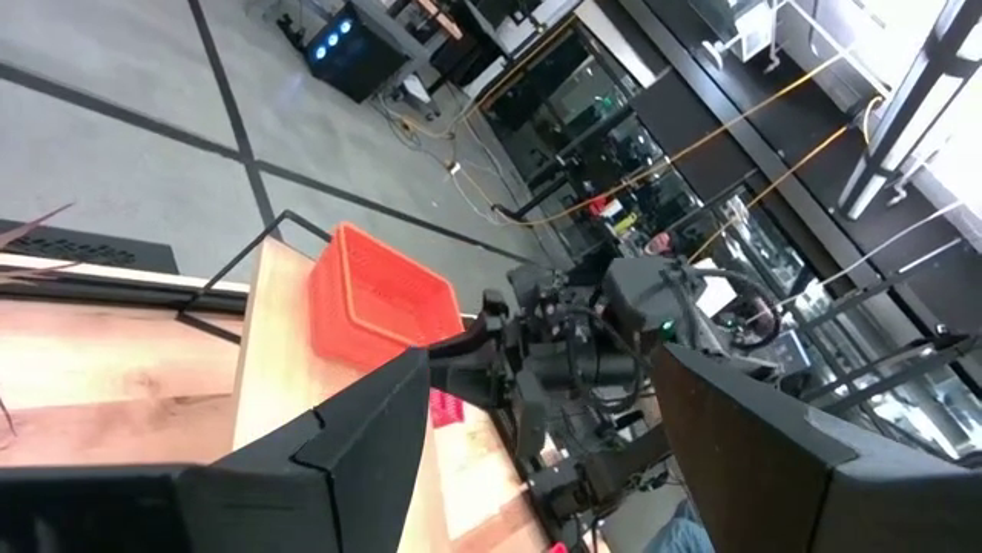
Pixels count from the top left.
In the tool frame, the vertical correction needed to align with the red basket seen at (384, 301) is 0.15 metres down.
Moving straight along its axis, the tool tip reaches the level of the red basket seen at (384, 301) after 0.39 metres.
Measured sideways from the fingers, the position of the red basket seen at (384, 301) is 0.13 metres left.
